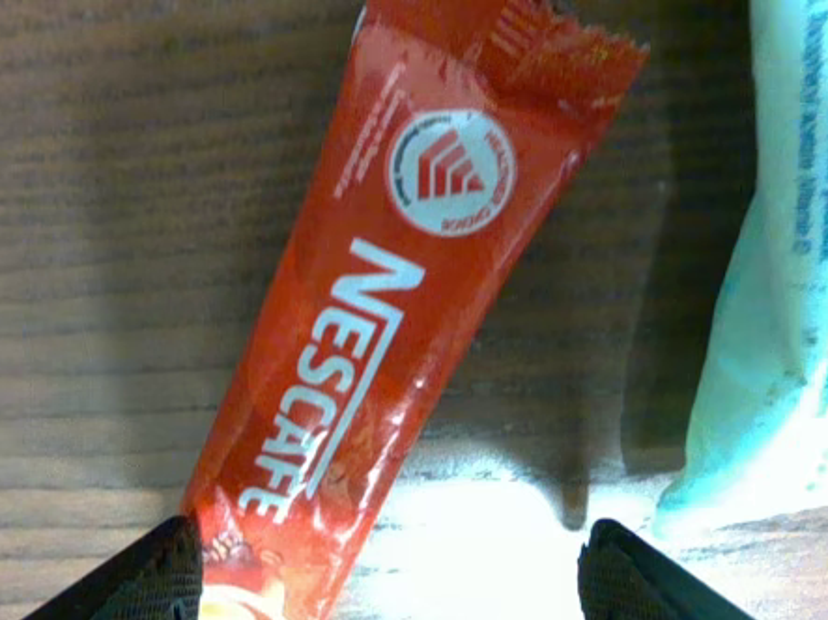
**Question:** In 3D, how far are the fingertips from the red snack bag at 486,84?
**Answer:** Roughly 6.9 centimeters.

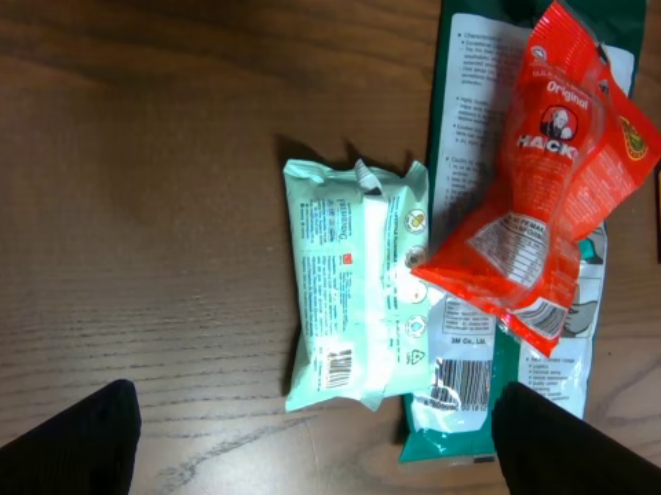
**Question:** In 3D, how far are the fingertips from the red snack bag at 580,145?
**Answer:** Roughly 19.2 centimeters.

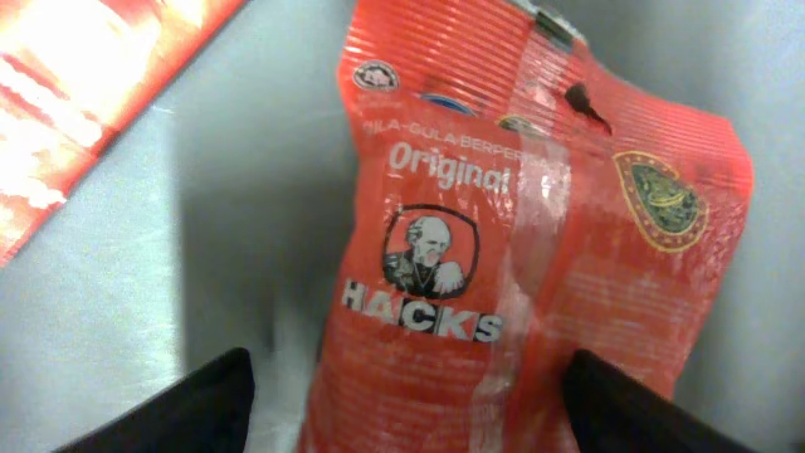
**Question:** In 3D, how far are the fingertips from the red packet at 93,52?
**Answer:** Roughly 9.3 centimeters.

